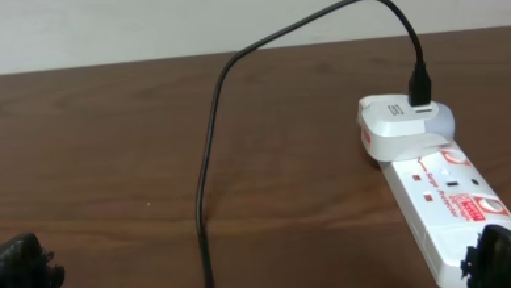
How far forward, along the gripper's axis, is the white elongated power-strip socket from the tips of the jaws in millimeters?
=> Roughly 171 millimeters ahead of the tips.
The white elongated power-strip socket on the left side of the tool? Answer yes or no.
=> no
